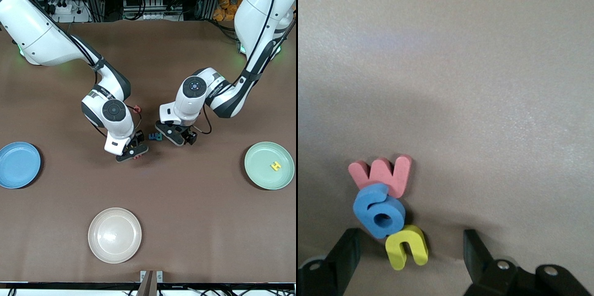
Tell me the horizontal and vertical moves to align the end effector with the yellow letter at (406,234). Answer: 0.1 inches left, then 0.5 inches up.
